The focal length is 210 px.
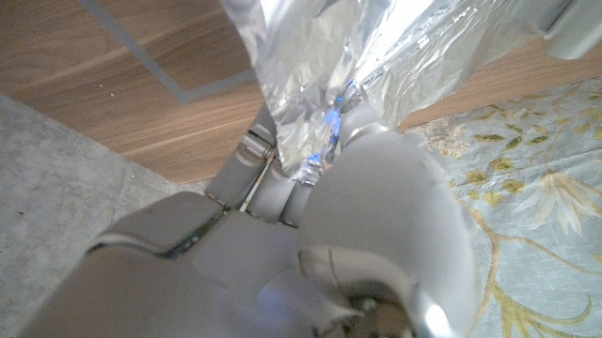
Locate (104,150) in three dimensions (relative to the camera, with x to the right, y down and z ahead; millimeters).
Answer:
(-414, -48, 431)

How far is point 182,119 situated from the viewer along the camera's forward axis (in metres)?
0.400

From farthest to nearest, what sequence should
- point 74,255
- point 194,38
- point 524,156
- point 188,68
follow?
point 524,156 → point 74,255 → point 188,68 → point 194,38

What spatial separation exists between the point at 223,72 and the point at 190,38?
0.190 feet

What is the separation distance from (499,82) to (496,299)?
1.262ft

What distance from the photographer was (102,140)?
41.7cm

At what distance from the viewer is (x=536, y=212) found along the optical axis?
1.153 feet

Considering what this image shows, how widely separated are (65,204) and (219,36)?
371 mm

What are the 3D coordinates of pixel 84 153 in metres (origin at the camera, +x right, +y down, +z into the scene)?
(-0.419, -0.040, 0.396)

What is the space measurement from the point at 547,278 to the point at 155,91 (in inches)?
26.38

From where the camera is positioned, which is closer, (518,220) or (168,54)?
(168,54)

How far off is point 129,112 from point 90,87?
55 mm

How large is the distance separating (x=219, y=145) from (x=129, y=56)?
0.215 m

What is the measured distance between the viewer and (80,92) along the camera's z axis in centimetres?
32.5

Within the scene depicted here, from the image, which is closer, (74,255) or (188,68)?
(188,68)

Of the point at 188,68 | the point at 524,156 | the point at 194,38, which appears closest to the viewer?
the point at 194,38

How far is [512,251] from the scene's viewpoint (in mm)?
345

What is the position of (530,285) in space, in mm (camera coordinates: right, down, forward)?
(347, 157, 321)

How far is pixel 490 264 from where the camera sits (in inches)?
13.78

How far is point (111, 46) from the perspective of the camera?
0.277 meters

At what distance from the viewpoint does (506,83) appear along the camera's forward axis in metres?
0.432

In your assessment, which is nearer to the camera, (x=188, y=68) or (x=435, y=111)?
(x=188, y=68)

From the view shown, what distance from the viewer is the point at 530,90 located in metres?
0.457
